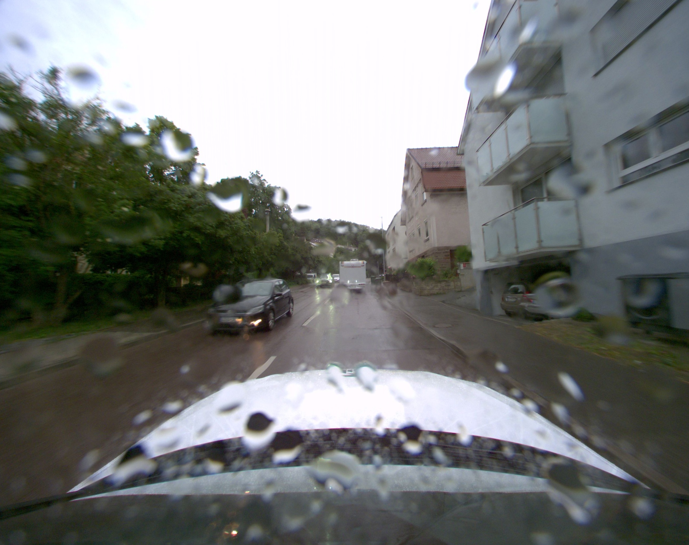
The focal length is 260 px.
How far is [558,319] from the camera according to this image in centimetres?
648

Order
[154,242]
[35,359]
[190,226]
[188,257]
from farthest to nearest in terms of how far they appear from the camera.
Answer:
[188,257] → [190,226] → [154,242] → [35,359]

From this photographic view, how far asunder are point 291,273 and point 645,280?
106 feet

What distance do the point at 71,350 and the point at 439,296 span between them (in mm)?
13507

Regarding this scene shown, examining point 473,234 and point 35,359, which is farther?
point 473,234

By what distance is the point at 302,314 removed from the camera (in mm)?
9957

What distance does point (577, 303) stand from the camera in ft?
22.2

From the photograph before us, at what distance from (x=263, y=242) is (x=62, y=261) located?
409 inches

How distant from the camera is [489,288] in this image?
1210cm

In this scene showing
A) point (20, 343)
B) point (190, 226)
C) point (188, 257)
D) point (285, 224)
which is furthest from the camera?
point (285, 224)

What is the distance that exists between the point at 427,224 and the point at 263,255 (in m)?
12.7

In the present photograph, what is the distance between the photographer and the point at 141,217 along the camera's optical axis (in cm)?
775

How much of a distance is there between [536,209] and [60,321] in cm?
1445

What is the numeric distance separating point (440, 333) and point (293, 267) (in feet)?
94.6

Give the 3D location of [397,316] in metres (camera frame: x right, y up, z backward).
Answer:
(1.74, -1.59, -9.25)

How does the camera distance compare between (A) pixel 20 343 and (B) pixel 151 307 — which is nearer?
(A) pixel 20 343

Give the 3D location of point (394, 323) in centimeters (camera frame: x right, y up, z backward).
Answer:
(139, -159, -788)

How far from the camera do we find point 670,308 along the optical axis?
162 inches

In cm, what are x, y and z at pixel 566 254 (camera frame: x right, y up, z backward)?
(592, 45, -703)

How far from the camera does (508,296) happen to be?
34.9ft

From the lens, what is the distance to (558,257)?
25.5 feet

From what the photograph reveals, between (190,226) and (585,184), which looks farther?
(190,226)

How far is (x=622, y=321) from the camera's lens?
4884 mm
